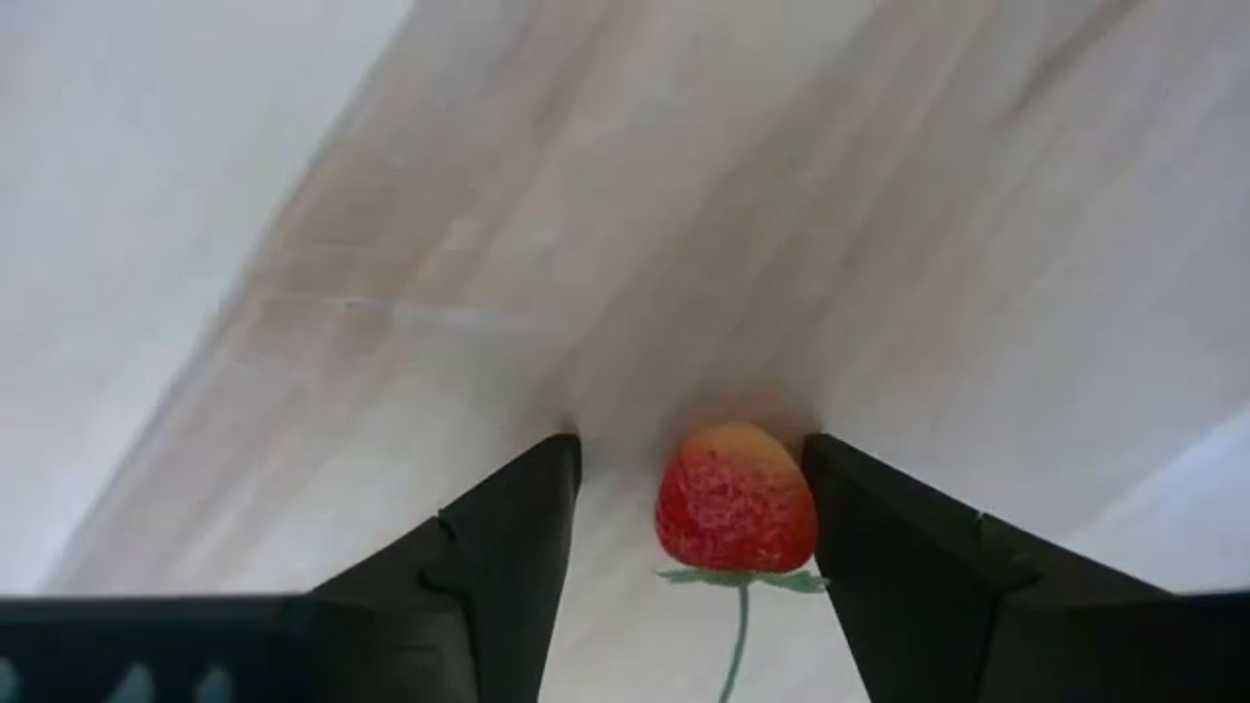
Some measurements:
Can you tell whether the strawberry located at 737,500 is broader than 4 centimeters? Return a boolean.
False
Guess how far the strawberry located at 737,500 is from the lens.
The strawberry located at 737,500 sits about 9.2 centimeters away.
